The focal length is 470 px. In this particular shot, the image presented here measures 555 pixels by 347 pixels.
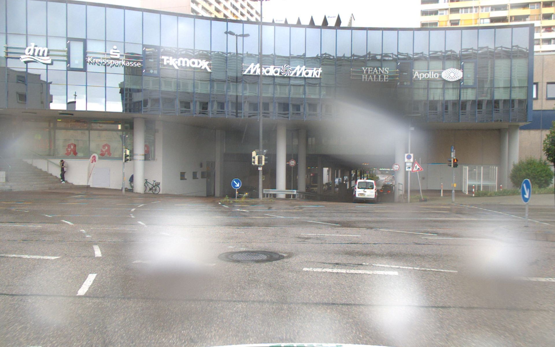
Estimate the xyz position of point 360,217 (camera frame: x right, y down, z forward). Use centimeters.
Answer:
(269, 151, 1596)

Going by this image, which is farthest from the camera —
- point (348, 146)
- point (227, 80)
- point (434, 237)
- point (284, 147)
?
point (348, 146)

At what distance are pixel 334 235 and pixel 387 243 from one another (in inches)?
60.8

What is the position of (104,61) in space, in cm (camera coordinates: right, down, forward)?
(-1192, -700, 3131)

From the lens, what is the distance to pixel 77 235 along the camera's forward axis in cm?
1145

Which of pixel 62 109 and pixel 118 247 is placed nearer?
pixel 118 247

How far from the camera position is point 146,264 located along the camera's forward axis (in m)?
7.78

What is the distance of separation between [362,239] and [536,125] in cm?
3730

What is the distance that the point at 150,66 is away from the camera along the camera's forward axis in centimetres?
3588

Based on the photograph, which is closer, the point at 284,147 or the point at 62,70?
the point at 62,70

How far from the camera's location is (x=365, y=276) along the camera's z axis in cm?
683

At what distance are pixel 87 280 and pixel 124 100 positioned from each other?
27287 mm

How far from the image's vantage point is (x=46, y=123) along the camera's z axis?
37.5 m

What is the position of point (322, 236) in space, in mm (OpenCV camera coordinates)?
(962, 1492, 11006)

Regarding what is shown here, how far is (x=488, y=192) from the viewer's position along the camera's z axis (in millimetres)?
34522

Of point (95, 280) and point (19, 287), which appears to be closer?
point (19, 287)

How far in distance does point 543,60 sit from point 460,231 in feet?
119

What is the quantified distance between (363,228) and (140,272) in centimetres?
712

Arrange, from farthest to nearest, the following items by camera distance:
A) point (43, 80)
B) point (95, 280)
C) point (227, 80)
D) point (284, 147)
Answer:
1. point (284, 147)
2. point (227, 80)
3. point (43, 80)
4. point (95, 280)

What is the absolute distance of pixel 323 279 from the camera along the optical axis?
6.87 m

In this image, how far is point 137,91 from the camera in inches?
1276

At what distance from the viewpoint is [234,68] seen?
34912mm

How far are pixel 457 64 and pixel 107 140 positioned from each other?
27746 millimetres
